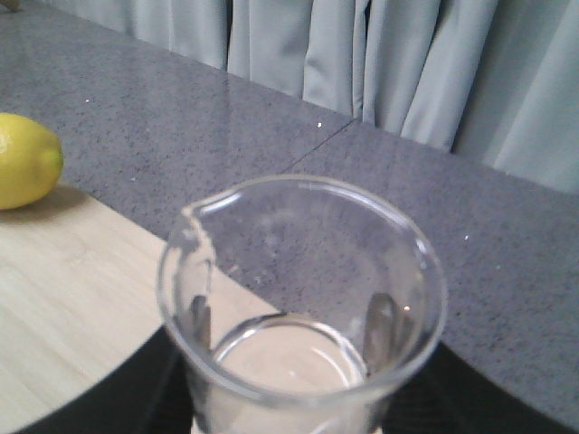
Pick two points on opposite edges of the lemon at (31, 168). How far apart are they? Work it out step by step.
Physical size ≈ 5.5 cm
Opposite edges: (31, 119), (31, 202)
Apparent size = 202 - 119 = 83 px
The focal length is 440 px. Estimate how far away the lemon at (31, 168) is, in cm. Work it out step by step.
Depth = focal length × physical size / apparent size = 440 × 5.5 / 83 = 29.2 cm
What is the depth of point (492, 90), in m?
0.471
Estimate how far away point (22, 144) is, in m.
0.282
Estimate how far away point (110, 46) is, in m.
0.650
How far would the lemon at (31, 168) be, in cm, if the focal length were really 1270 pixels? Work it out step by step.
Depth = focal length × physical size / apparent size = 1270 × 5.5 / 83 = 84.2 cm
